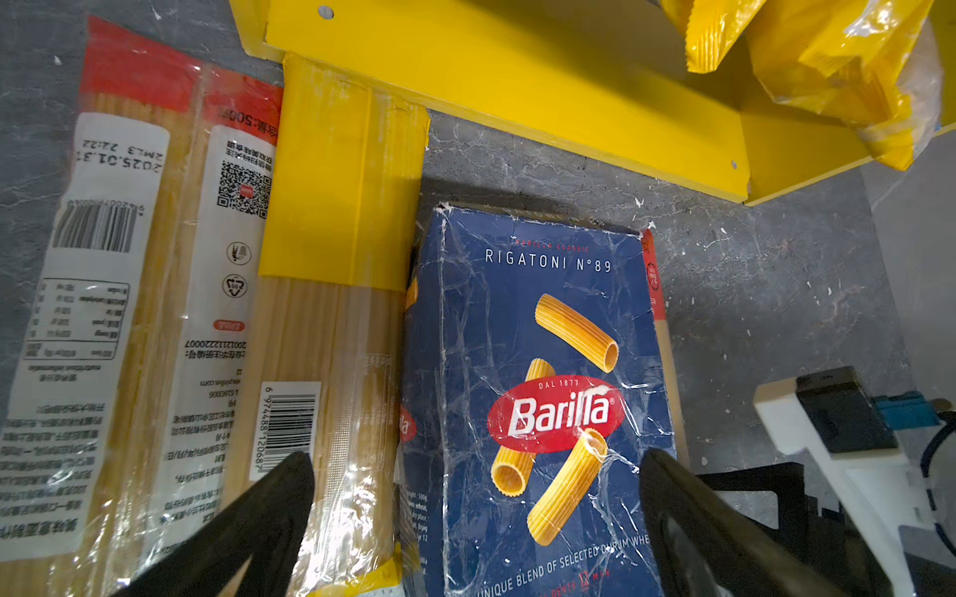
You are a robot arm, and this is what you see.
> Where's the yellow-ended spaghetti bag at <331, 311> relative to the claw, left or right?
Left.
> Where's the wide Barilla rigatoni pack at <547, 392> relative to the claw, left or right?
Right.
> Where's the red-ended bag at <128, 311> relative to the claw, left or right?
Left.
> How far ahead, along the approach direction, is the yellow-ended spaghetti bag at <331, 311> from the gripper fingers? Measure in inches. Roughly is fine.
Approximately 3 inches.
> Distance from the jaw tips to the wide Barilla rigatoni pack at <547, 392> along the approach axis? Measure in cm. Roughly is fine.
Approximately 7 centimetres.
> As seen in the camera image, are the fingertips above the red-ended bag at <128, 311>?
No.
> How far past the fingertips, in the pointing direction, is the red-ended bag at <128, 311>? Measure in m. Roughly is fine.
Approximately 0.06 metres.
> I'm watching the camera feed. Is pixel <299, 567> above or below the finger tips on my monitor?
Below.
